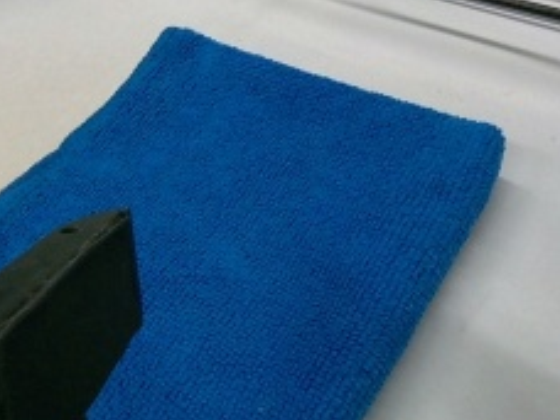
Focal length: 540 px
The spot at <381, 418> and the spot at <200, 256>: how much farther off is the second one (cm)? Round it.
3 cm
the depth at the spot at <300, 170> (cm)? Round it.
18 cm
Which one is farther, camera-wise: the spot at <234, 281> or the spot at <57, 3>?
The spot at <57, 3>
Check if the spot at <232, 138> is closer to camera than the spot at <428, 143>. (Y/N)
N
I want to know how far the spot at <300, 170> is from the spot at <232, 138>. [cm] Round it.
3 cm
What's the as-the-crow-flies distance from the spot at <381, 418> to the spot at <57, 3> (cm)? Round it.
30 cm
